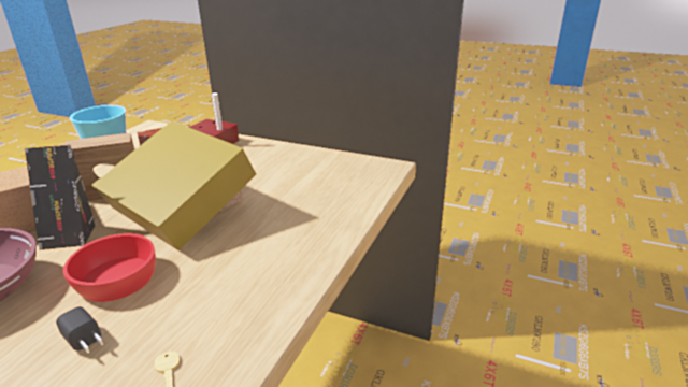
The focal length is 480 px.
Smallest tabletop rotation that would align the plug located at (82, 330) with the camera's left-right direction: 42°
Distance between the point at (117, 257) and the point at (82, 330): 15 cm
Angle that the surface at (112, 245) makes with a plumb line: 10°
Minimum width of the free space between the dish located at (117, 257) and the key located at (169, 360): 10 cm
